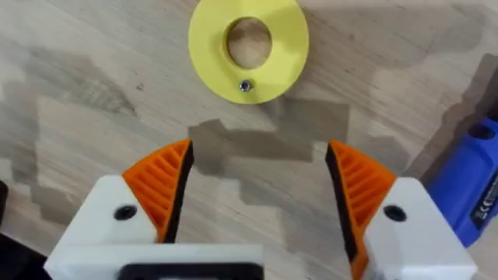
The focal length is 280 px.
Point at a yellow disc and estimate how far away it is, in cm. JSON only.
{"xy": [270, 78], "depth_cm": 21.5}
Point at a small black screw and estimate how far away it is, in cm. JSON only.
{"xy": [125, 212], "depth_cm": 14.8}
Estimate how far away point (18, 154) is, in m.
0.286
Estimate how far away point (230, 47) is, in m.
0.225
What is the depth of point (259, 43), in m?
0.221
